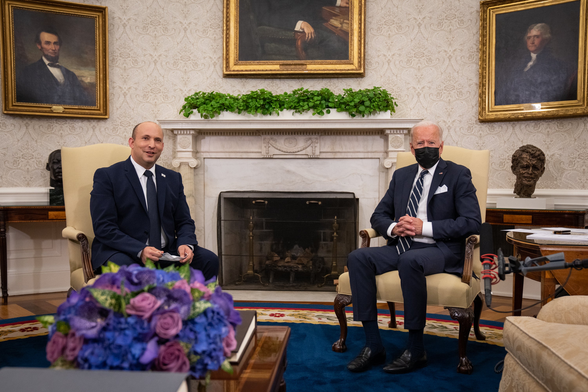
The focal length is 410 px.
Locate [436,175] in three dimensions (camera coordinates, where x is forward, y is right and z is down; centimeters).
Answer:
(252, 87, -13)

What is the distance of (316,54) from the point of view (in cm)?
433

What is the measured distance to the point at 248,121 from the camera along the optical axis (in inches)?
160

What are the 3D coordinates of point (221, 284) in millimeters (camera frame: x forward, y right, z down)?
(4371, -769, 933)

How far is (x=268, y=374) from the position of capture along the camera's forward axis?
1198 mm

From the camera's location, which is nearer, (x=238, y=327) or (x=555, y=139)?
(x=238, y=327)

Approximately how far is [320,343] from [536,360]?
1.53 meters

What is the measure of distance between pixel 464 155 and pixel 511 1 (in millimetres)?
2211

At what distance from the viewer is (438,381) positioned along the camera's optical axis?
6.83ft

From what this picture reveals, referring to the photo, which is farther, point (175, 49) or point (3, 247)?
point (175, 49)

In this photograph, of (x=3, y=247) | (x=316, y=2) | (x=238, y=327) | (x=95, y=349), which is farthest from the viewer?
(x=316, y=2)

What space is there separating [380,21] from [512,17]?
1.26 meters

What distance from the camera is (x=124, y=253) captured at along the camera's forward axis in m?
2.35

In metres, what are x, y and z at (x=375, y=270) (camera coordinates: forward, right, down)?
(2.38, 0.47, 0.43)

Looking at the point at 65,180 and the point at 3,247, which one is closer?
the point at 65,180

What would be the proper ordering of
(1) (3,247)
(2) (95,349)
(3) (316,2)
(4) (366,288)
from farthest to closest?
(3) (316,2)
(1) (3,247)
(4) (366,288)
(2) (95,349)

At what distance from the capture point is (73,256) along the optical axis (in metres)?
2.53

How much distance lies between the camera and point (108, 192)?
2420mm

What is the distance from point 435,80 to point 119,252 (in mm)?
3429

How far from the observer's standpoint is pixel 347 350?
2.52 metres

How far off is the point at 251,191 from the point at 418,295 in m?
2.49

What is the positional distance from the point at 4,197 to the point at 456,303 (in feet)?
13.8

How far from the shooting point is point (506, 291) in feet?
13.1
